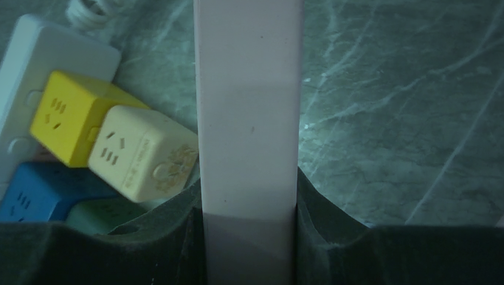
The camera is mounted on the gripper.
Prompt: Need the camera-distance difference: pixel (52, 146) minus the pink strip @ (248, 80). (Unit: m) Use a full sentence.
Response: The camera's distance to pixel (52, 146) is greater than its distance to the pink strip @ (248, 80) by 0.17m.

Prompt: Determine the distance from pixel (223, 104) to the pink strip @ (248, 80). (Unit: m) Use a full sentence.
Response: The pink strip @ (248, 80) lies at a distance from pixel (223, 104) of about 0.01m.

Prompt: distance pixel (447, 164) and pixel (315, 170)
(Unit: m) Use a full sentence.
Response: distance from pixel (447, 164) to pixel (315, 170) is roughly 0.09m

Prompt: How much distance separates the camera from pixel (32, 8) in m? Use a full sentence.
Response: Pixel (32, 8) sits 0.36m from the camera.

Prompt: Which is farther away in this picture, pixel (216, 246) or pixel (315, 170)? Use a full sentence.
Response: Out of pixel (216, 246) and pixel (315, 170), the one further from the camera is pixel (315, 170).

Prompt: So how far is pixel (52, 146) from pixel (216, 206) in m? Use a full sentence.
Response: Pixel (52, 146) and pixel (216, 206) are 0.22m apart.

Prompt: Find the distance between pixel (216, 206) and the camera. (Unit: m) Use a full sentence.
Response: Along the camera's viewing axis, pixel (216, 206) is 0.09m out.

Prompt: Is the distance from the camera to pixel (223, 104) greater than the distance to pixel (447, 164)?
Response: nope

